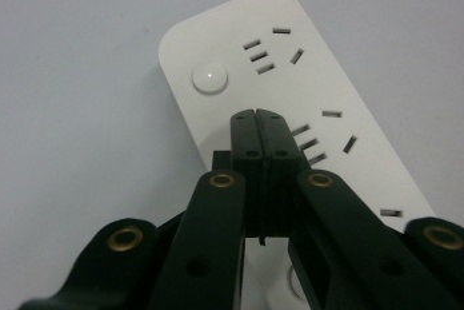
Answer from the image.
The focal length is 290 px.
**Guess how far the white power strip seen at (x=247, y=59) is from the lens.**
around 12.0 cm

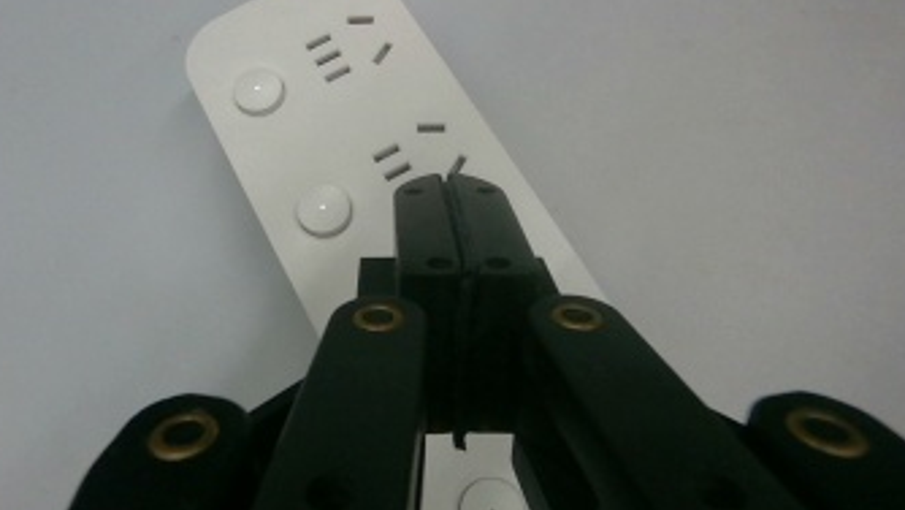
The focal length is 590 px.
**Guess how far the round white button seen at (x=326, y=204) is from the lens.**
around 15.4 cm

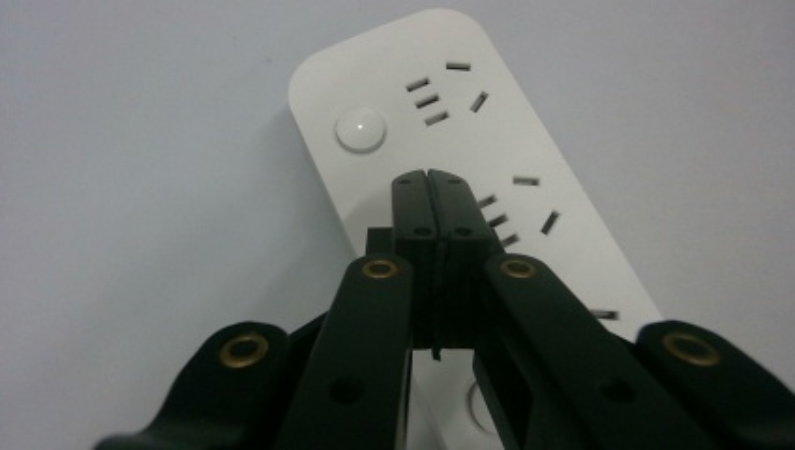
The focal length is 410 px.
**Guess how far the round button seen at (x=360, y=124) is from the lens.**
around 12.0 cm

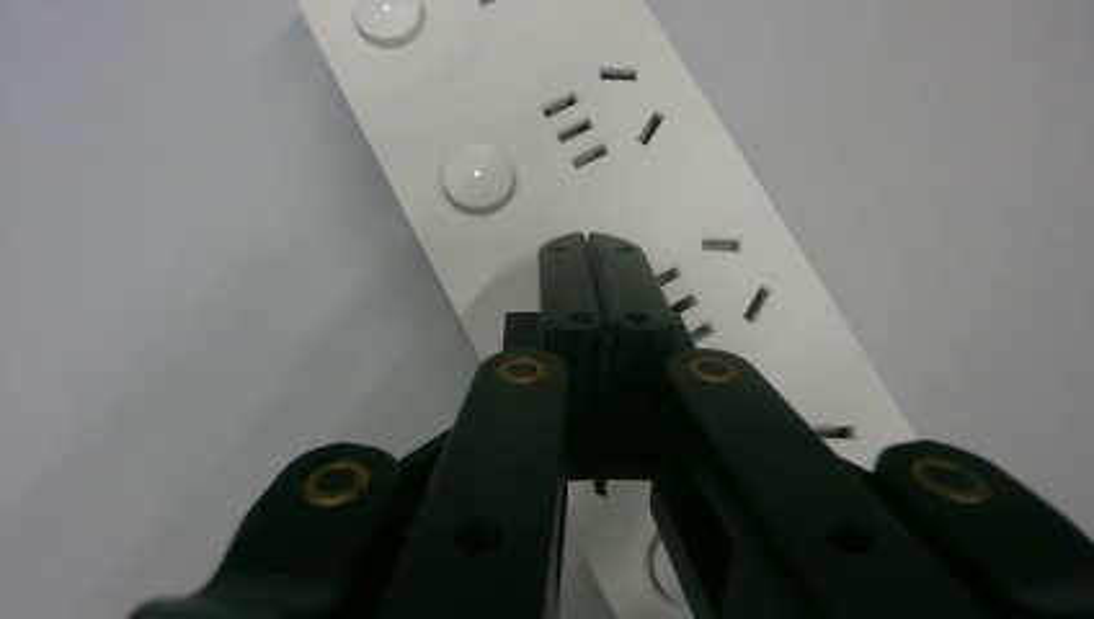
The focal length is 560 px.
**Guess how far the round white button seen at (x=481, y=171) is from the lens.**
around 11.2 cm

